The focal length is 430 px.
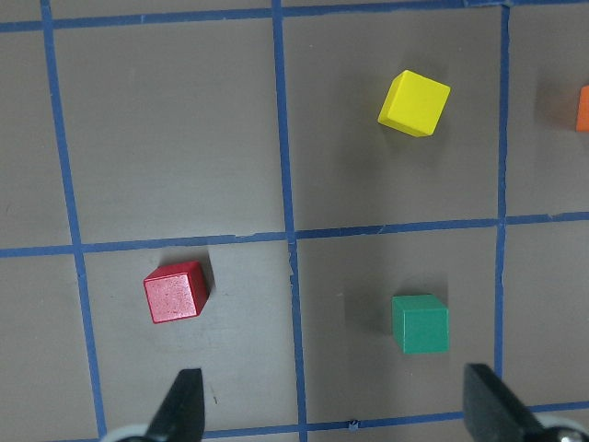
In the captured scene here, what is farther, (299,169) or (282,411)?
(282,411)

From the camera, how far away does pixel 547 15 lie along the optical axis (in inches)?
18.02

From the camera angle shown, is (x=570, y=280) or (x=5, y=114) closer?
(x=5, y=114)

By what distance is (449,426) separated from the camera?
529mm

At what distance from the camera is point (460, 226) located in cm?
49.1

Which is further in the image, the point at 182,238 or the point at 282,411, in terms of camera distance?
the point at 282,411

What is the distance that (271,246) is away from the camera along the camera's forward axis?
488mm

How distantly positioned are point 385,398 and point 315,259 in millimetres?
195

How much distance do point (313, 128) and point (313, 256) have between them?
14.4 centimetres

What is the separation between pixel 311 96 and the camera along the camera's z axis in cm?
46.3

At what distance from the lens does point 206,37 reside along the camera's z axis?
0.451m

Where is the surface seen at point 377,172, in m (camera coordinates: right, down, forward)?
(0.091, -0.056, 0.478)

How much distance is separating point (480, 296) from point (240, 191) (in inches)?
12.10

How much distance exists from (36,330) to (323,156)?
1.270 feet

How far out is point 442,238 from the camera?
1.614ft

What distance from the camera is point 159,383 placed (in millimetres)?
509

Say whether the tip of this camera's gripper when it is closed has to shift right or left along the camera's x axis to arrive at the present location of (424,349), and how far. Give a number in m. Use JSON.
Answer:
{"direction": "right", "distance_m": 0.125}

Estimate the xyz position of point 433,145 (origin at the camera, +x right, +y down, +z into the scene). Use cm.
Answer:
(15.3, -8.6, 47.6)

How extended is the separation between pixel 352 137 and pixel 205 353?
303mm

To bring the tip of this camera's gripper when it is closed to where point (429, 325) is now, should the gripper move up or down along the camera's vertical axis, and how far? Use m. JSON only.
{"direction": "down", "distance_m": 0.052}

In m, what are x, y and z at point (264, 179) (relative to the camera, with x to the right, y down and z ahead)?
(-0.036, -0.049, 0.475)

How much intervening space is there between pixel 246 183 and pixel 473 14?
305mm

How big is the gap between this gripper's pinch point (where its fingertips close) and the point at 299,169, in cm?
33.6

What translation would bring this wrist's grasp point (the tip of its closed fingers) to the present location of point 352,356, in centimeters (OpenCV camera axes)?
(5.5, 10.3, 35.1)

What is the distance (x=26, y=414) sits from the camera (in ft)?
1.669
